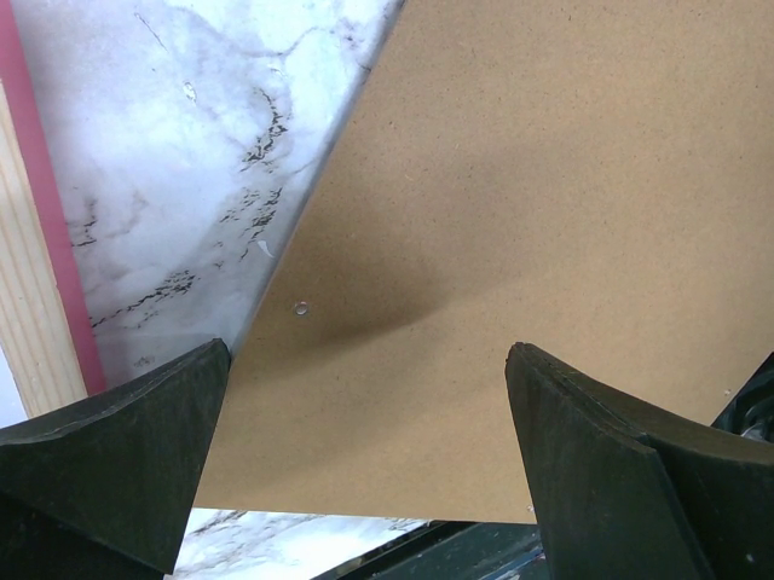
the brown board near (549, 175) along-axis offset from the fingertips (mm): 59
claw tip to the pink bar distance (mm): 93
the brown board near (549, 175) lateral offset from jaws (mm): 63 to the right
